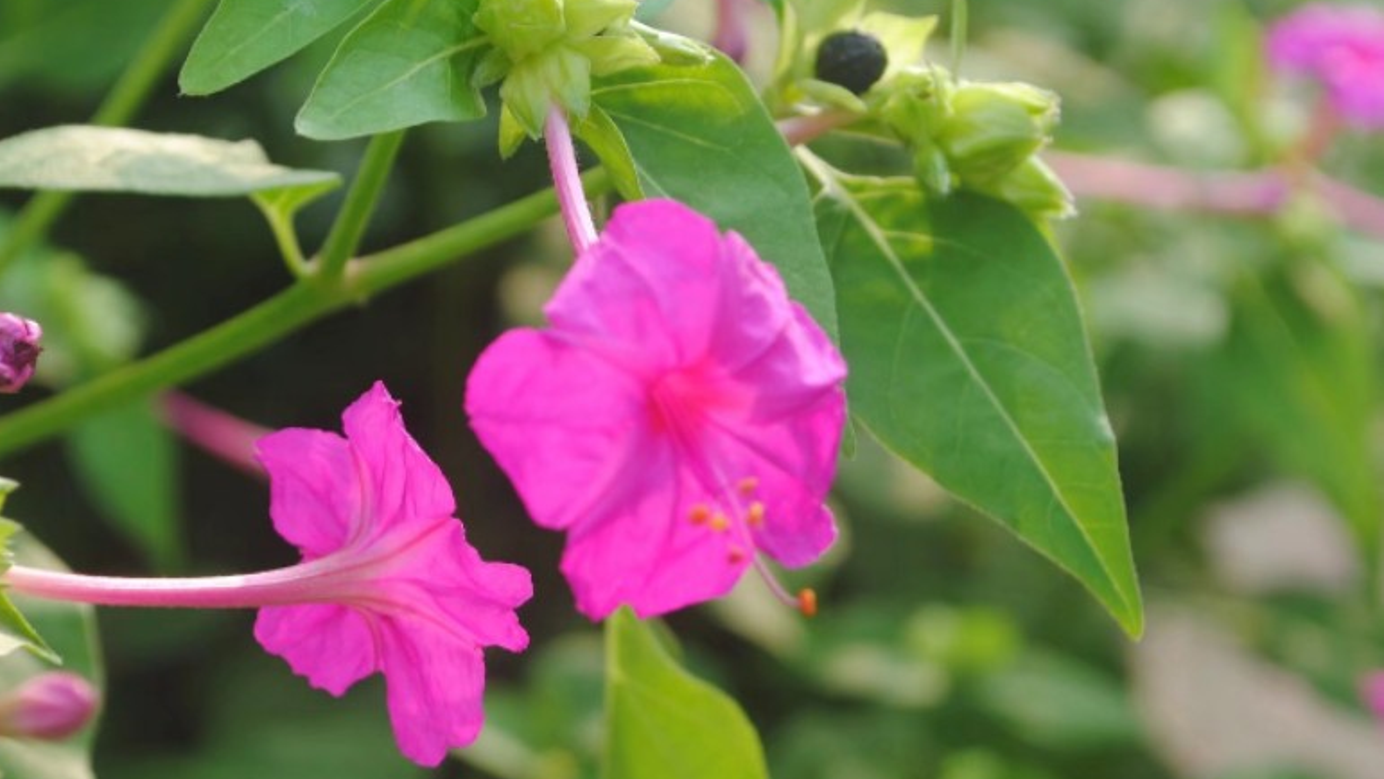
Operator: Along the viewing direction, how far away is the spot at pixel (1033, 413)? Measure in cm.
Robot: 27.6
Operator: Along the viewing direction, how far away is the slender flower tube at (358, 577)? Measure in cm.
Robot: 26.6
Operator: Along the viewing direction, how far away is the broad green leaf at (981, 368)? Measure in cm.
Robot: 27.9
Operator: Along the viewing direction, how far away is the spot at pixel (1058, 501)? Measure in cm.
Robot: 27.2
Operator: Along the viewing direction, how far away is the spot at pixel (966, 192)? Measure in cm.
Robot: 29.1
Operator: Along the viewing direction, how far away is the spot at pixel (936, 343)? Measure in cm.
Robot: 28.0
